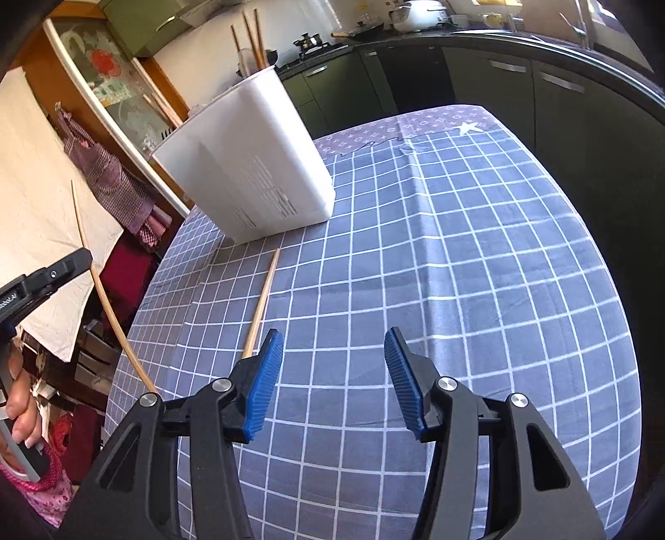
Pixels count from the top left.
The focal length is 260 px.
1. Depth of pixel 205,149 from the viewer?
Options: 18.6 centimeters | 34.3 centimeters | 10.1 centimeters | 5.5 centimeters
18.6 centimeters
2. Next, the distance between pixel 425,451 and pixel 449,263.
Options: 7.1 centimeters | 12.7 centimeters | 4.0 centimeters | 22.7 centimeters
12.7 centimeters
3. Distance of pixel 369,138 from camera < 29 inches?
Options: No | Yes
Yes
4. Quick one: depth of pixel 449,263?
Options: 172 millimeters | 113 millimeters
172 millimeters
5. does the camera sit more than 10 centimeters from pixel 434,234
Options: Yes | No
Yes
